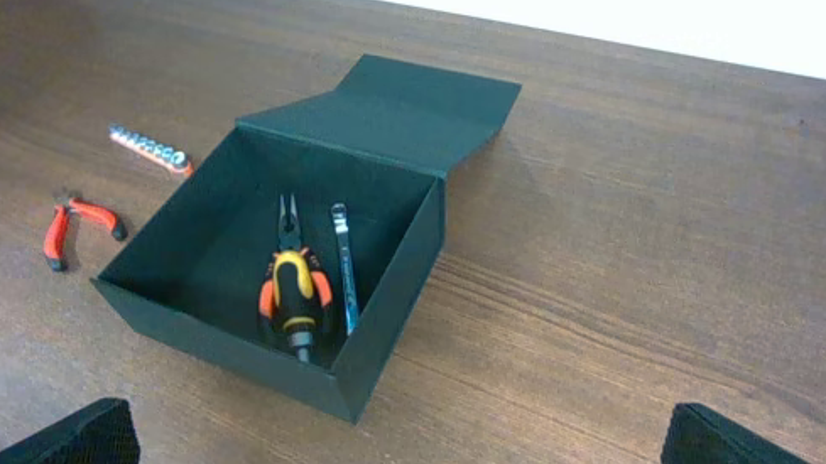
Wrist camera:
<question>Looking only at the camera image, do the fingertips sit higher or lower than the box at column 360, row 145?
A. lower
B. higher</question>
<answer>A</answer>
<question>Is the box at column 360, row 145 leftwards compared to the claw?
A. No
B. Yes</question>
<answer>B</answer>
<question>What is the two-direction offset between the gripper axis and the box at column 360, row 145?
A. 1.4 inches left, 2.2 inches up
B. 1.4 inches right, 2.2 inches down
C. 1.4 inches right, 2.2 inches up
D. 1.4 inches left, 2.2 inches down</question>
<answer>D</answer>
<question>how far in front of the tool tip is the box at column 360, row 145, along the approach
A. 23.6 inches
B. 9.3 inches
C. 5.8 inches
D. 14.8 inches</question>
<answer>D</answer>
